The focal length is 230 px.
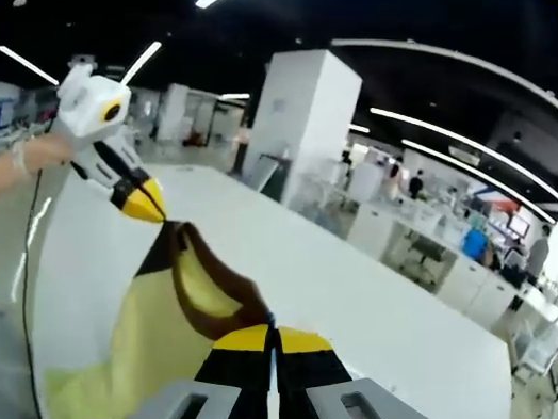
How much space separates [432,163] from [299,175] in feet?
22.35

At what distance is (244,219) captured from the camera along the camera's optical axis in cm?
101.0

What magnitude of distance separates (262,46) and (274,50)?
0.677ft

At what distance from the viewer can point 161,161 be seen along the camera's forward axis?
5.92 metres

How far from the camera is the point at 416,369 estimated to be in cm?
37.6

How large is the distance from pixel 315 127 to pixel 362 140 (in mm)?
5777

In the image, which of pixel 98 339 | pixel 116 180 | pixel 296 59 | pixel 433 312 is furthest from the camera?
pixel 296 59

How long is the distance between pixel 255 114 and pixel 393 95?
2.58 meters

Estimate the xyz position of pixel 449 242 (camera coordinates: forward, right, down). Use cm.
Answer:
(175.1, 169.1, 28.5)

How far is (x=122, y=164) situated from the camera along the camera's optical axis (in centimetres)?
21.3

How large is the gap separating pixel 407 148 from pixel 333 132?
613.4 cm

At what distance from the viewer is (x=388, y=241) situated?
227.1cm

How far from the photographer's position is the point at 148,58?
3.62 meters

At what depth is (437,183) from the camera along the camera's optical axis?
6770 mm

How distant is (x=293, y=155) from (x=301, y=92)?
2.934 ft

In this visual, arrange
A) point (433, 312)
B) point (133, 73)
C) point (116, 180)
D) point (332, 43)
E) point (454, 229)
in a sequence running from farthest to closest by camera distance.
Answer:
point (133, 73)
point (332, 43)
point (454, 229)
point (433, 312)
point (116, 180)

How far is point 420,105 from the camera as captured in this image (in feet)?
10.87

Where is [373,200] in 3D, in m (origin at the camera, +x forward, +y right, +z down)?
(2.523, 1.115, -0.115)

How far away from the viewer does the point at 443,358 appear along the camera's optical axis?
408 millimetres

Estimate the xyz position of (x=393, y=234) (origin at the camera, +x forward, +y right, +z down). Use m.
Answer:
(2.339, 1.307, 0.258)

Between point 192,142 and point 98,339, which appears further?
point 192,142

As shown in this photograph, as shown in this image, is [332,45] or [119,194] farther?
[332,45]

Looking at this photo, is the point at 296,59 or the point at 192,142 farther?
the point at 192,142
